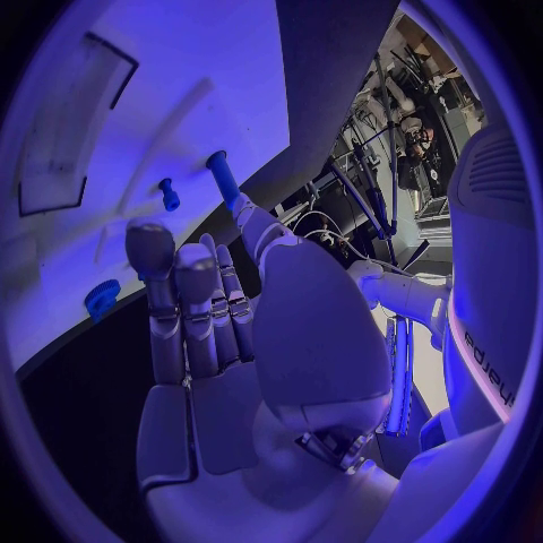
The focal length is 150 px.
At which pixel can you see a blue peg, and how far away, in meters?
[221,177], 0.119 meters

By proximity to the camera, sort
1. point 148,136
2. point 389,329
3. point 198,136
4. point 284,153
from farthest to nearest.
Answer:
point 389,329
point 284,153
point 198,136
point 148,136

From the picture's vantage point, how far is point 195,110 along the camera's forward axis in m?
0.07

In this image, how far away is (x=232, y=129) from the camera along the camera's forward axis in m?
0.11

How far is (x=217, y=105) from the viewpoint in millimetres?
79

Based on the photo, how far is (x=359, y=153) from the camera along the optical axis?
49.4cm

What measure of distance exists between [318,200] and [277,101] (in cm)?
133.5

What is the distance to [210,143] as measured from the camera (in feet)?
0.34

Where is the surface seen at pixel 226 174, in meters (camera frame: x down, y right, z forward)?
(-0.067, -0.035, 0.120)

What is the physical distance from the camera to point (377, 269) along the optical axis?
372 millimetres

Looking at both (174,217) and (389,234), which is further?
(389,234)

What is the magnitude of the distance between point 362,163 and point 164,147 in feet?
2.29

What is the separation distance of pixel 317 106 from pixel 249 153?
0.10 meters

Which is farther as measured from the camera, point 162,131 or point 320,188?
point 320,188

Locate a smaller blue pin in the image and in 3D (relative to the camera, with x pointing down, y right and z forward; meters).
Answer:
[169,192], at (-0.050, -0.079, 0.101)

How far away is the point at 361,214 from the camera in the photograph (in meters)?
1.26

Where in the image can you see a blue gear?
(102, 299)

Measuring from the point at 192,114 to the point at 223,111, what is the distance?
26mm

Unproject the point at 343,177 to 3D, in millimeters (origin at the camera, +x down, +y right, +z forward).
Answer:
(-287, 288, 498)

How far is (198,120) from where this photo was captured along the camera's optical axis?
78 millimetres

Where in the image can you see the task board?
[171, 102]
